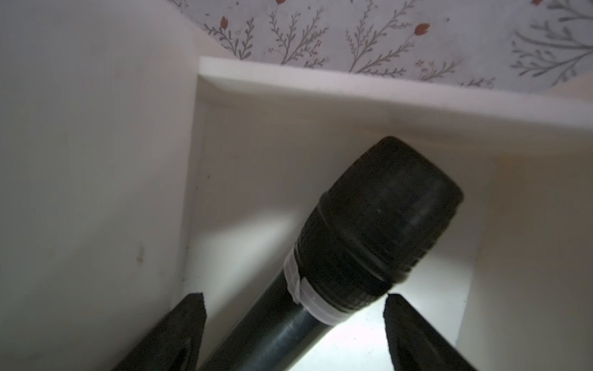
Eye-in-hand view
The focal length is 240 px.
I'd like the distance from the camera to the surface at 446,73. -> 12.0 centimetres
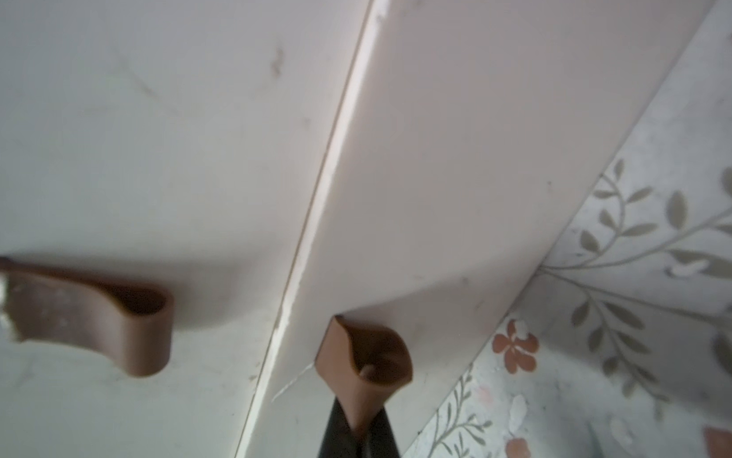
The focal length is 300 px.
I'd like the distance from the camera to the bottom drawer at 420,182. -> 7.4 centimetres
